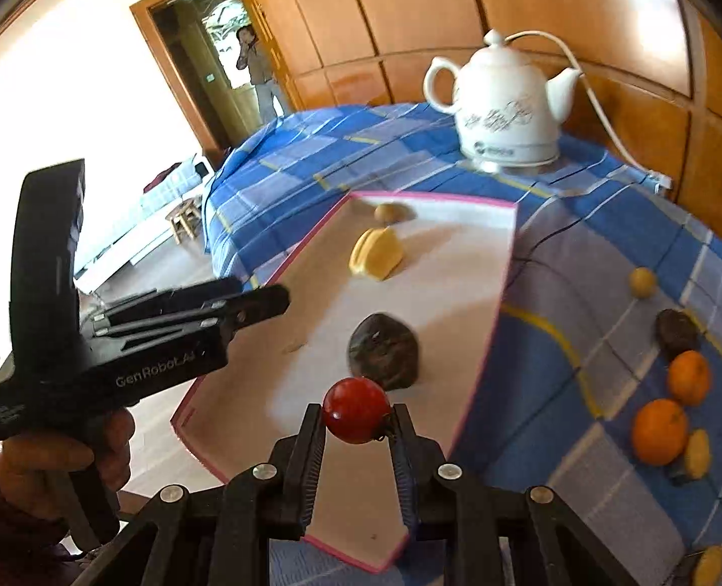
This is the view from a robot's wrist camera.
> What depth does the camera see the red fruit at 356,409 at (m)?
about 0.102 m
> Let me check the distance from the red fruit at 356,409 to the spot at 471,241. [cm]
about 21.8 cm
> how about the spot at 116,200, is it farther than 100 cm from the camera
yes
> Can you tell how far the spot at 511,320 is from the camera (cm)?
about 19.1 cm
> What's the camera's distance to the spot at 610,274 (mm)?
about 204 mm
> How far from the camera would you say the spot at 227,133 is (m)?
about 3.548 m
